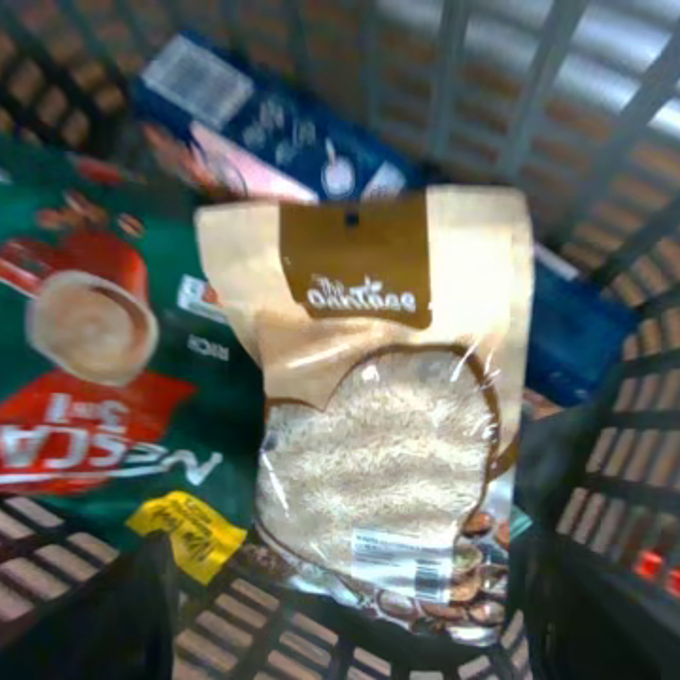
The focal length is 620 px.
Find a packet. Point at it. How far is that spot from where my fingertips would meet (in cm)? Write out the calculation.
Where the fingertips would meet: at (352, 563), depth ≈ 9.5 cm
Packet: at (373, 291), depth ≈ 28.8 cm
Ahead = object depth − fingertip depth = 28.8 − 9.5 = 19.3 cm
Right of the fingertips ≈ 0.9 cm
Down from the fingertips ≈ -5.6 cm
Total distance = √(ahead² + right² + down²) = √(19.3² + 0.9² + (-5.6)²) = 20.1 cm
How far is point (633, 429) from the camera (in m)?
0.293
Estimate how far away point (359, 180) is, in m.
0.297
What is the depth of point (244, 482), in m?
0.305
